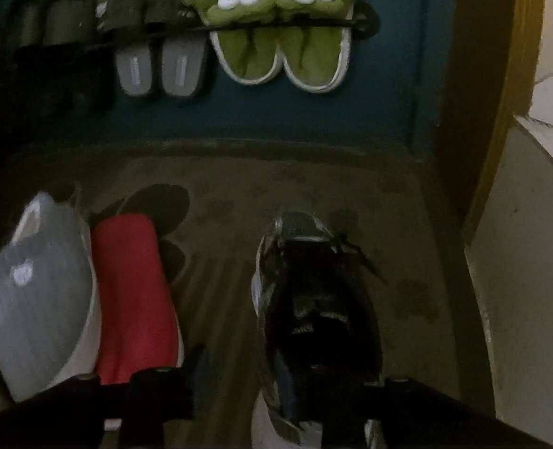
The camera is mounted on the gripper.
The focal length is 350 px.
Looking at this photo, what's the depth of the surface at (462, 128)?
I'd estimate 39.9 cm.
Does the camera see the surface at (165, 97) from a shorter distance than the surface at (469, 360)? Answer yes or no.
no
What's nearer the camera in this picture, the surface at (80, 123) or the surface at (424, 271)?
The surface at (424, 271).
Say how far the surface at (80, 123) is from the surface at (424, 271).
Best guess: 67.2 cm.
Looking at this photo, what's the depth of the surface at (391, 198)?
45.4 cm from the camera.
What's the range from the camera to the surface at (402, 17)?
Looks like 43.4 cm.
